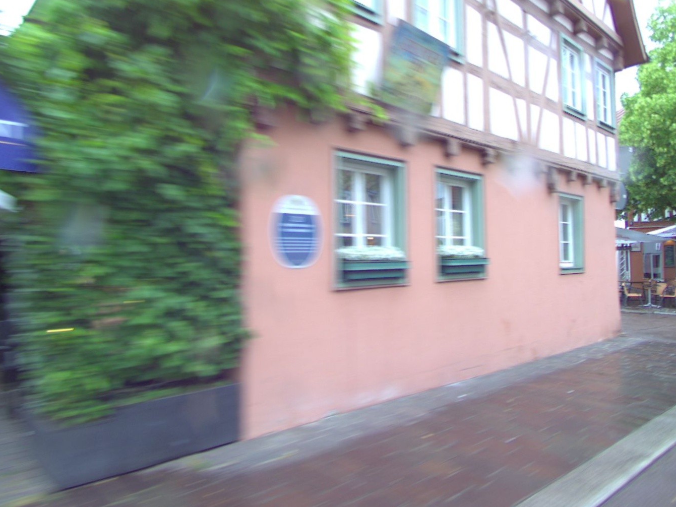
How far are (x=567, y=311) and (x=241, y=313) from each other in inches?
247

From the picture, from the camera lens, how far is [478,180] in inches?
263

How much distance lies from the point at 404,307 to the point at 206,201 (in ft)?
8.26

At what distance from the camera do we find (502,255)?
6.95m

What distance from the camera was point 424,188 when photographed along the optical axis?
5781mm

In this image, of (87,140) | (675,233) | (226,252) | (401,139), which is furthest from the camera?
(675,233)

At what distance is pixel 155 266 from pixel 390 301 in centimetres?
255

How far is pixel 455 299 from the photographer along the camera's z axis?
6147 millimetres

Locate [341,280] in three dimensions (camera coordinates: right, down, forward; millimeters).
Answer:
(30, 256, 4837)

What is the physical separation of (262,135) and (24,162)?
1.81 metres

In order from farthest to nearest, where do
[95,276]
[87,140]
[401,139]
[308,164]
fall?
[401,139]
[308,164]
[95,276]
[87,140]

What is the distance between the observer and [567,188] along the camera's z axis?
848 centimetres

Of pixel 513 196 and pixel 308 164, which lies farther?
pixel 513 196

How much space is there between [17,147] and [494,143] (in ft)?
17.7

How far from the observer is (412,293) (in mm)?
5576

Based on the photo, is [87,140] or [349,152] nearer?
[87,140]

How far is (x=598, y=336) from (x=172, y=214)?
8364mm

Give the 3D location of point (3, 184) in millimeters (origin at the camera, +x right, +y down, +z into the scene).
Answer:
(-2363, -468, 3462)

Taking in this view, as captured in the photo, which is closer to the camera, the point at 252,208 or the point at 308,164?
the point at 252,208

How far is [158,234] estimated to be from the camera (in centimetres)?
381

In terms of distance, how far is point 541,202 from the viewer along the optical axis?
7832 millimetres

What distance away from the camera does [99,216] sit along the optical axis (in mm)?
3542

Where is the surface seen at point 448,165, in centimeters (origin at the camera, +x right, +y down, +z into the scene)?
(134, -103, 611)
